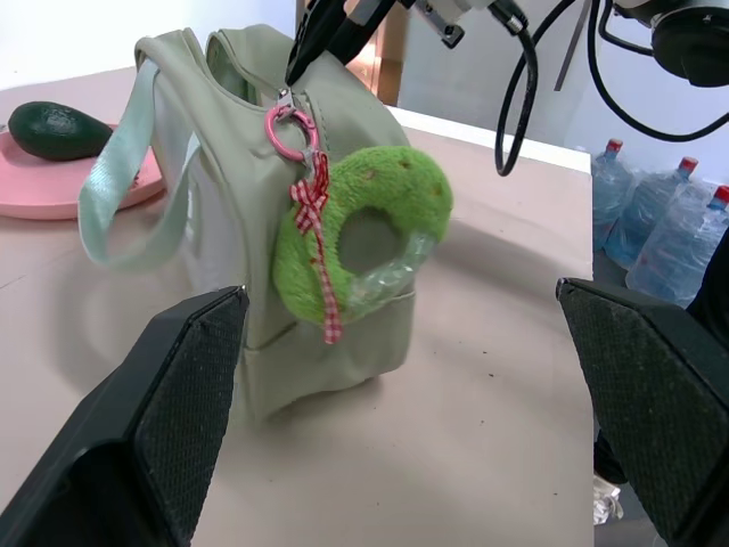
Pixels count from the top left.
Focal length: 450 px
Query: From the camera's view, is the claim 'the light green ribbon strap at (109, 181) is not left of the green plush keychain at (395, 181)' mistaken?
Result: yes
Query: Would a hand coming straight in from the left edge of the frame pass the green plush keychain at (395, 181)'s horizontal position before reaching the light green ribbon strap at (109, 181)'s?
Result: no
